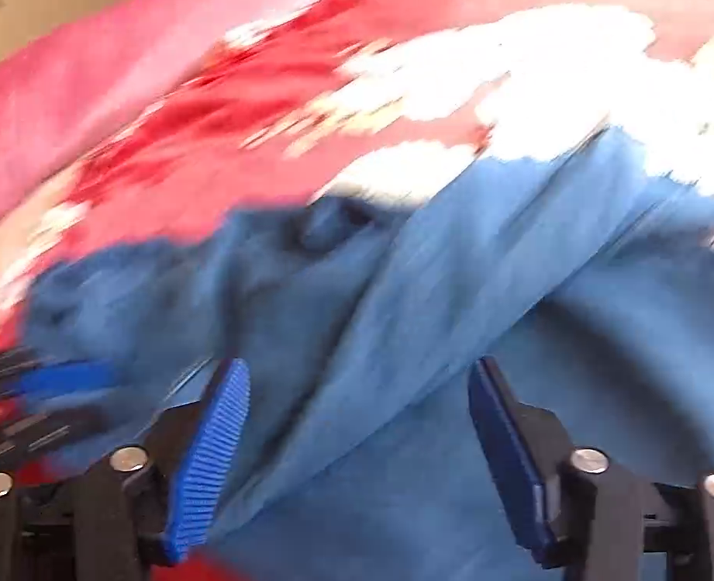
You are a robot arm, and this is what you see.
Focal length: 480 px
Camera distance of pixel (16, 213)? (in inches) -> 24.2
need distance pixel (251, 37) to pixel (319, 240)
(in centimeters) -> 55.4
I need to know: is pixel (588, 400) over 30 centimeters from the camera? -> No
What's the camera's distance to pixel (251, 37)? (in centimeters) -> 64.0
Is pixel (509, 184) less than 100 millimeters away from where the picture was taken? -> No
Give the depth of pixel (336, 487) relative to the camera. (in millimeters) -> 179
